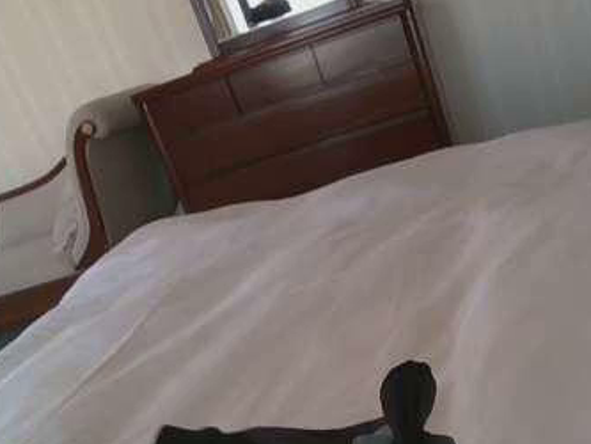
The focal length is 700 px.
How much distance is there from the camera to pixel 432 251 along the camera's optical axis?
0.735 metres

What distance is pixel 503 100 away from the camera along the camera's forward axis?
3045 millimetres

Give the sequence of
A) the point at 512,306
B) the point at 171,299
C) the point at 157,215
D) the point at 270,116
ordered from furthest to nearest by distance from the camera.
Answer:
1. the point at 157,215
2. the point at 270,116
3. the point at 171,299
4. the point at 512,306

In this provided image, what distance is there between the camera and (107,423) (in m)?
0.609

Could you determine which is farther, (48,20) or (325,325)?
(48,20)

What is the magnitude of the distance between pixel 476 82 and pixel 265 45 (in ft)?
3.119

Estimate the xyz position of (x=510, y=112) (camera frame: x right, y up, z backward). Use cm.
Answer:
(95.3, 48.3, -305.3)

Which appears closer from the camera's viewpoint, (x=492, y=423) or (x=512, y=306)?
(x=492, y=423)

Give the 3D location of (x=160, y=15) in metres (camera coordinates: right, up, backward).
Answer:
(-0.592, 0.917, -3.272)

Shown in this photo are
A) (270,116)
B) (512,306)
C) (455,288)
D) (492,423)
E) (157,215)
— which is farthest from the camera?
(157,215)

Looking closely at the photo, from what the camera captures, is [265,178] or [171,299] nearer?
[171,299]

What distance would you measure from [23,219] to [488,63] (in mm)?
2334

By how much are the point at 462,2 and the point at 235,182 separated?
122.1 centimetres

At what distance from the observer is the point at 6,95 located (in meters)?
3.566

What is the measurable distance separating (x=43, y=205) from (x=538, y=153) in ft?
9.680

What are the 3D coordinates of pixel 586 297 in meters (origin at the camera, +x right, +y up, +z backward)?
(0.218, -0.056, -0.500)

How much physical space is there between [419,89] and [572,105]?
815 mm

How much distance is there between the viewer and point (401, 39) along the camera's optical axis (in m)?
2.604

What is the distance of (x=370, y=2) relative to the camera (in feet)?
9.531

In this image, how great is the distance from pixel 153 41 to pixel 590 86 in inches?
76.86

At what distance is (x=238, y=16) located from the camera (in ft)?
10.394

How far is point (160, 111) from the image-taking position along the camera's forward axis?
2.889 metres

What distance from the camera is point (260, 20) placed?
3.154 m
